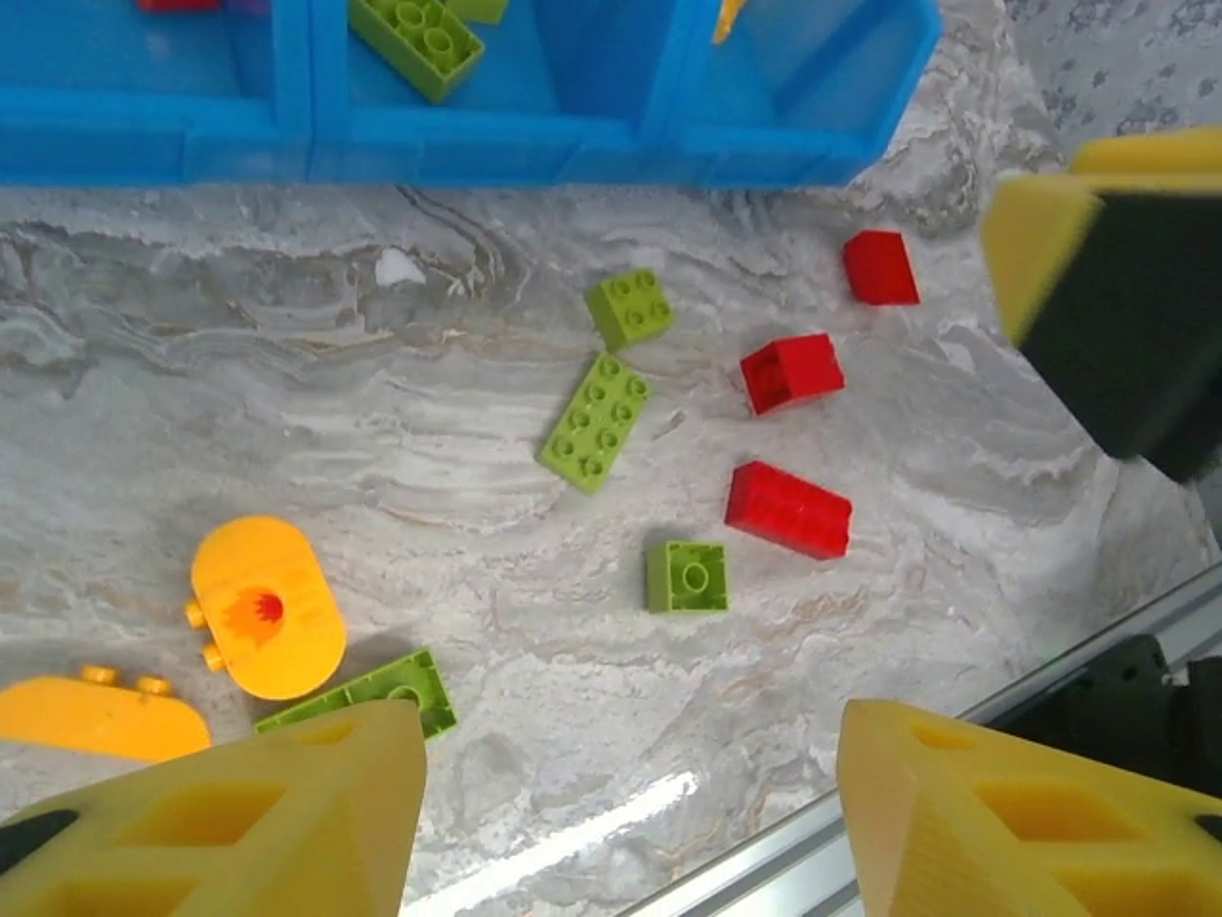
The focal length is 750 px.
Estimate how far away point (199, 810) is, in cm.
7.0
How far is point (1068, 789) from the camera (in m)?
0.068
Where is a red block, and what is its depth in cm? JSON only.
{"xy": [774, 507], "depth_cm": 37.1}
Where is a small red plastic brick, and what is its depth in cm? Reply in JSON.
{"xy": [875, 256], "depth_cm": 44.8}
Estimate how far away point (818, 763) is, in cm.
36.9
